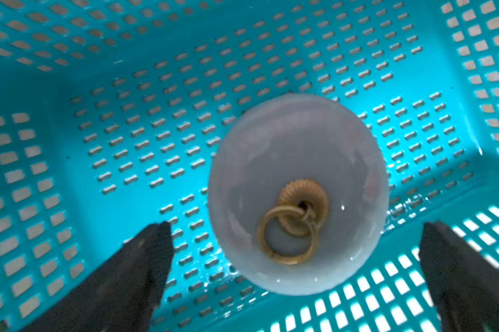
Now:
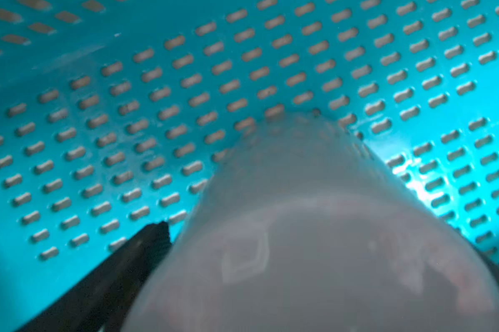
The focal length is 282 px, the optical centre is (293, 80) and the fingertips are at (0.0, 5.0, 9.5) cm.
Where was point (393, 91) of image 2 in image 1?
[340, 79]
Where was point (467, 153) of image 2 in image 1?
[391, 120]
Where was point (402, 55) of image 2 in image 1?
[345, 56]
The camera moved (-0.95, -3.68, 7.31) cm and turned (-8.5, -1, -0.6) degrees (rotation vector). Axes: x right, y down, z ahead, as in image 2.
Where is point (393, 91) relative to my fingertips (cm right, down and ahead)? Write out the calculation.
Match in image 1: (340, 79)
Lens distortion: small
Corrected for the turn = (340, 79) rotated by (8.5, 1, 0.6) degrees = (346, 37)
Shift in y = 37 − 91 = -54 px
Pixels from centre = 37 − 80 = -43 px
Depth = (focal length × move down − pixels from centre × move ahead) ÷ shift = (282 × (-3.68) − (-43) × 7.31) ÷ (-54) = (-1037.76 − (-314.33)) ÷ (-54) = -723.43 ÷ (-54) = 13.4 cm
Right of the camera = (x − centre x) × depth ÷ focal length = (393 − 293) × 13.4 ÷ 282 = 4.8 cm
Down from the camera = (y − centre y) × depth ÷ focal length = (91 − 80) × 13.4 ÷ 282 = 0.5 cm
Offset = (right, down, depth) − fingertips = (4.8, 0.5, 13.4) − (0.0, 5.0, 9.5) = (4.8, -4.5, 3.9) cm
Between the fingers? no
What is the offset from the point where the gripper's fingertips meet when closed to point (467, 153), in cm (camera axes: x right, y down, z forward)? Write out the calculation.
Match in image 1: (391, 120)
Lens distortion: small
Corrected for the turn = (391, 120) rotated by (8.5, 1, 0.6) degrees = (395, 79)
Shift in y = 79 − 153 = -74 px
Pixels from centre = 79 − 80 = -1 px
Depth = (focal length × move down − pixels from centre × move ahead) ÷ shift = (282 × (-3.68) − (-1) × 7.31) ÷ (-74) = (-1037.76 − (-7.31)) ÷ (-74) = -1030.45 ÷ (-74) = 13.9 cm
Right of the camera ≈ 8.6 cm
Down from the camera ≈ 3.4 cm
Offset = (right, down, depth) − fingertips = (8.6, 3.4, 13.9) − (0.0, 5.0, 9.5) = (8.6, -1.6, 4.4) cm
Between the fingers? no
